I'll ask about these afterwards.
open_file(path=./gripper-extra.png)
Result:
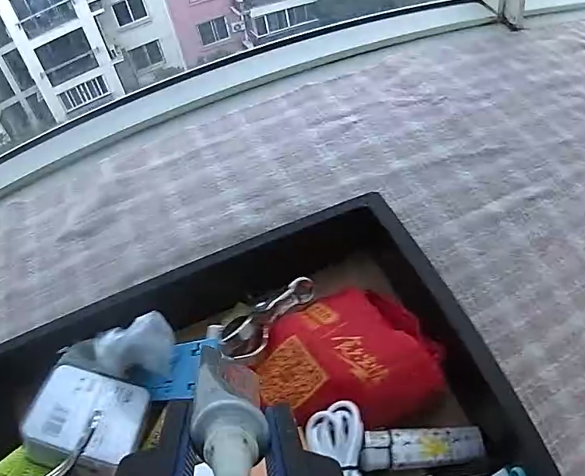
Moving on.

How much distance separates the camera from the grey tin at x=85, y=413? I'd estimate 24.7cm.
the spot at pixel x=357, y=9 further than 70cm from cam No.
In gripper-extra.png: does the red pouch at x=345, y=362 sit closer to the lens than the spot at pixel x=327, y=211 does Yes.
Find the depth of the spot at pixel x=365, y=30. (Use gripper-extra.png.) Close to 55.7cm.
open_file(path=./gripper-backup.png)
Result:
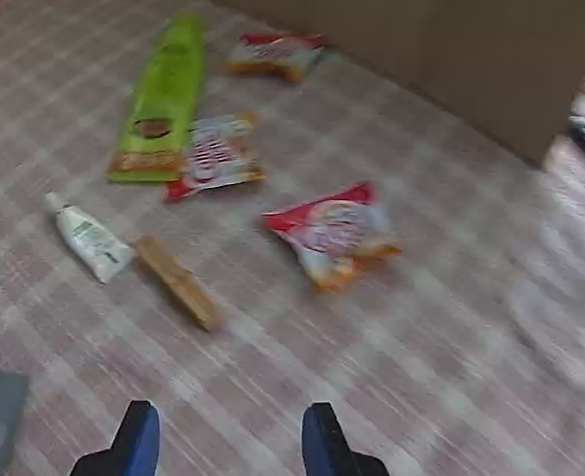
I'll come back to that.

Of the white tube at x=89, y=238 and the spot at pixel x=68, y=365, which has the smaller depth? The spot at pixel x=68, y=365 is nearer.
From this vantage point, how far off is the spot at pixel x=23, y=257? 24.2cm or so.
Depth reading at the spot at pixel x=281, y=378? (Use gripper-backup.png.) I'd estimate 21.1cm.
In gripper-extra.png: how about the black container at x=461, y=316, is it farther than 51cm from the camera No.
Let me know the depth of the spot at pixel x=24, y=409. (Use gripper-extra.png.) It's 29.8cm away.
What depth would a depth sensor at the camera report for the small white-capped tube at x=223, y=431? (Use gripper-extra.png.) It's about 9.8cm away.
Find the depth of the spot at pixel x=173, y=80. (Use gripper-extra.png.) 51.9cm or so.
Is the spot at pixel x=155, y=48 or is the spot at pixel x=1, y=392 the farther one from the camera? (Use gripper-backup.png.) Looks like the spot at pixel x=155, y=48.
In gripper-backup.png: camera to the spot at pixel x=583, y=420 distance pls I'd say 20.1cm.
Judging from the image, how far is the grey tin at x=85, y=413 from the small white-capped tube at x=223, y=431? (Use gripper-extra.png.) Looks like 19.1cm.
